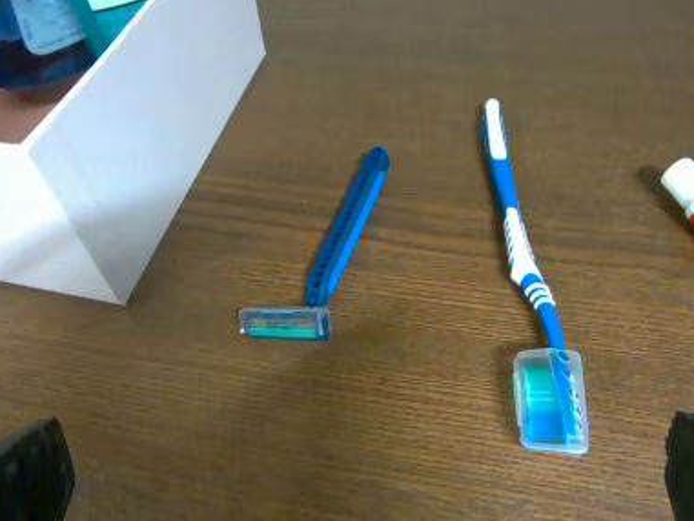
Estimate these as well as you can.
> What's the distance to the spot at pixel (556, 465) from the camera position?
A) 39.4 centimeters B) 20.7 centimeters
B
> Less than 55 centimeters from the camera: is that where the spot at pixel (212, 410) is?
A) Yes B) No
A
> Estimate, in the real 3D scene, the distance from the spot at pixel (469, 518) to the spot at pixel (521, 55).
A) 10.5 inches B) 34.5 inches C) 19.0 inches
A
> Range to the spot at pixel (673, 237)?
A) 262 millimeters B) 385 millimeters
A
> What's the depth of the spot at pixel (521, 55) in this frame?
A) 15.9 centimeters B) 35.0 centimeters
B
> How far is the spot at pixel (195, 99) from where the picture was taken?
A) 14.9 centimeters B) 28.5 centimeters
B
